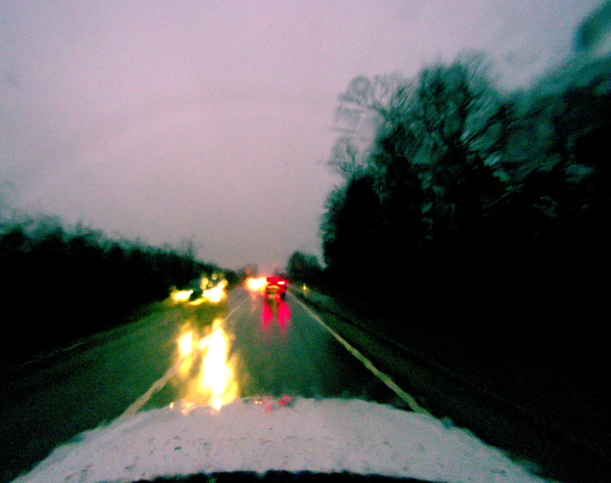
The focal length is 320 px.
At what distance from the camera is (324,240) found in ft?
109

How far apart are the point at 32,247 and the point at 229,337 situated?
10.4m

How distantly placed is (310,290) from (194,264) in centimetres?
1909

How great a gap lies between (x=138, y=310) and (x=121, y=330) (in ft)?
40.0

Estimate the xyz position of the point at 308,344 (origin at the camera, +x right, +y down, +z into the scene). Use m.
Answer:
(0.07, 2.31, 7.11)

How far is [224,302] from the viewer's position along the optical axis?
50.2 feet

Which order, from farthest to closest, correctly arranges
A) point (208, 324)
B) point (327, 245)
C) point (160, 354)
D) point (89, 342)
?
1. point (327, 245)
2. point (208, 324)
3. point (89, 342)
4. point (160, 354)

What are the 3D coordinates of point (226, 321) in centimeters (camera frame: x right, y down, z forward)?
(-282, 280, 1091)

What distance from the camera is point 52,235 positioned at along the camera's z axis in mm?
24777

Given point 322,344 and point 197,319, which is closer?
point 322,344

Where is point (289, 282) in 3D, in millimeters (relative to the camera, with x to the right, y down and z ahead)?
(-1164, 2771, 21644)

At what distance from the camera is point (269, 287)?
21378 millimetres

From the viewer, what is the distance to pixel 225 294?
15.5 metres

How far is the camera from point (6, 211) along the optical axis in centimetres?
2183

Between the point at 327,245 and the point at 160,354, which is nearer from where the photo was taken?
the point at 160,354

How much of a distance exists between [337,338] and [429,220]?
14.4 meters

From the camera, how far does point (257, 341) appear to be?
7.42 meters

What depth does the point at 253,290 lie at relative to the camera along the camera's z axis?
841 inches

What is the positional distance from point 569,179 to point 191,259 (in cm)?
3276

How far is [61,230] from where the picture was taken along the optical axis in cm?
2464

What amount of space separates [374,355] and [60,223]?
31137 millimetres

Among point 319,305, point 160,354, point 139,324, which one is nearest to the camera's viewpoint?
point 160,354

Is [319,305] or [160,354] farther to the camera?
[319,305]
